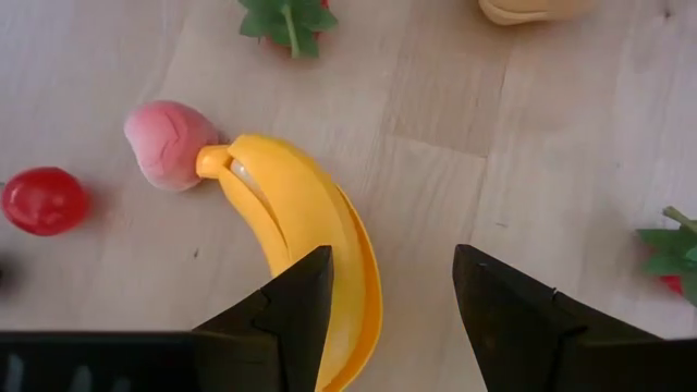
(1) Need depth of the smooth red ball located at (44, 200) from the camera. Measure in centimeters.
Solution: Looks like 12.1 cm.
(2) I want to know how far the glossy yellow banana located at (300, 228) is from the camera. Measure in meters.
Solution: 0.111 m from the camera.
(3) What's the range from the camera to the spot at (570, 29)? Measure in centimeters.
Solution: Depth: 15.2 cm.
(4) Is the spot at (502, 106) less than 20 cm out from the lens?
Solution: Yes.
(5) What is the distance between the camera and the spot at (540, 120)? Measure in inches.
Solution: I'd say 5.8 in.
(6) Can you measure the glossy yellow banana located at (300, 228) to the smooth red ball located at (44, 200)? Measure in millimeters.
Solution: Roughly 91 mm.
